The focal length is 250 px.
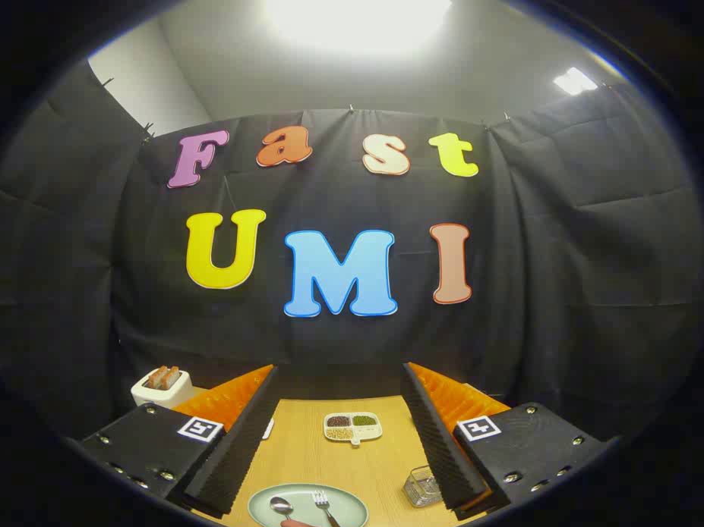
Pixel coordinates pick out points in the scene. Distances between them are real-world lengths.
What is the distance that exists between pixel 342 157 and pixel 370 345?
659 mm

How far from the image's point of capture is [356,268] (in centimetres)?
68.5

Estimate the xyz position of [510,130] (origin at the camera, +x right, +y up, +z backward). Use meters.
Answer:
(0.649, 0.627, -0.718)

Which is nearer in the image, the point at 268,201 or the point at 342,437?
the point at 342,437

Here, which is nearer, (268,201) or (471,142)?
(268,201)

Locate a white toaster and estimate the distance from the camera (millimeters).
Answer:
(161, 387), 345 millimeters

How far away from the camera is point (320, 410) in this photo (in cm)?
61.2

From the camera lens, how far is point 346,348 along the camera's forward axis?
0.69 meters

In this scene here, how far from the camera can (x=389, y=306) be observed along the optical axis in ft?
2.27

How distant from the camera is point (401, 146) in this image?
73.1 centimetres

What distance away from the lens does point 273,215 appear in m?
0.68

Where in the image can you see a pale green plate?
[339,497]

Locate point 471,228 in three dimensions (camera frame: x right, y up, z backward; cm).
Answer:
(39.4, 13.4, -74.7)

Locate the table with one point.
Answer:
[309, 458]

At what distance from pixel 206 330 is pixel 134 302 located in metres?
0.31

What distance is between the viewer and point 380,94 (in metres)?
1.35

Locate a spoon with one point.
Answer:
(281, 506)

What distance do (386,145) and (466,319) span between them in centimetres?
70.7

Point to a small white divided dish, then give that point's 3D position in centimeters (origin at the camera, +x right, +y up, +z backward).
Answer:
(352, 428), at (0.5, -48.7, -51.0)

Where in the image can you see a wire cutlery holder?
(421, 486)

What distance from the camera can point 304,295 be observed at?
0.67 meters

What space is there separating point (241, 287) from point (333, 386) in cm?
44.3

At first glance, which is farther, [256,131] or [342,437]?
[256,131]
